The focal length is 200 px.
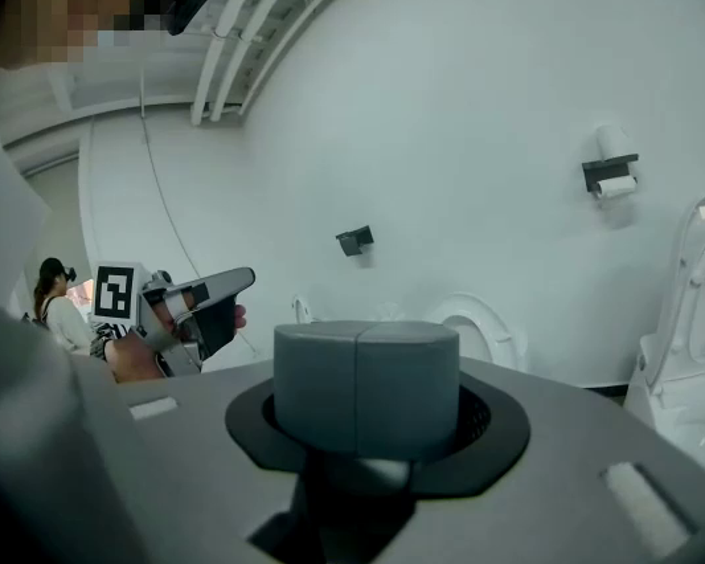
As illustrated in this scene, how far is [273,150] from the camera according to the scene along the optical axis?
1.354 metres

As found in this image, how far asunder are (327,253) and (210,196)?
1164 millimetres

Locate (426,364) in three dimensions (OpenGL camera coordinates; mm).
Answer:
(24, -29, -64)

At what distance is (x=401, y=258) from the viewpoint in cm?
99.2

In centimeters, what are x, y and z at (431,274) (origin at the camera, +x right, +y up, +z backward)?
(37.9, 2.9, -91.1)

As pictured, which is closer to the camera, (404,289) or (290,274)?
(404,289)

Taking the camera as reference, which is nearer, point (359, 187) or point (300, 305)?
point (359, 187)

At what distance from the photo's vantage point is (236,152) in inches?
61.14

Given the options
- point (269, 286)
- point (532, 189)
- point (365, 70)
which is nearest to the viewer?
point (532, 189)

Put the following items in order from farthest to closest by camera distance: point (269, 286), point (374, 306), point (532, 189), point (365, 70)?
point (269, 286), point (374, 306), point (365, 70), point (532, 189)

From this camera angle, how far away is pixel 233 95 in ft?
4.315

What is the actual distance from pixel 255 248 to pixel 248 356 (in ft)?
3.122

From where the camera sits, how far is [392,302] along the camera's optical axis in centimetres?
116.6

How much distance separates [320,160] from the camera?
1075 mm

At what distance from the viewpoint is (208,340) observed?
0.772 ft

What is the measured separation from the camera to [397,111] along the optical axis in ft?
2.188

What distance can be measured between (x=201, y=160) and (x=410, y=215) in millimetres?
1842

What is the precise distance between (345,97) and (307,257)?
1.132 meters

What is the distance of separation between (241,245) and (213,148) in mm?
945

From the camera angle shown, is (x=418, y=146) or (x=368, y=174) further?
(x=368, y=174)

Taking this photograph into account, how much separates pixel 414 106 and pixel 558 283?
0.935 metres

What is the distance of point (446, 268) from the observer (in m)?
0.845

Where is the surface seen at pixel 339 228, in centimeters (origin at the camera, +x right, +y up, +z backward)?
(-8.6, 32.8, -120.4)
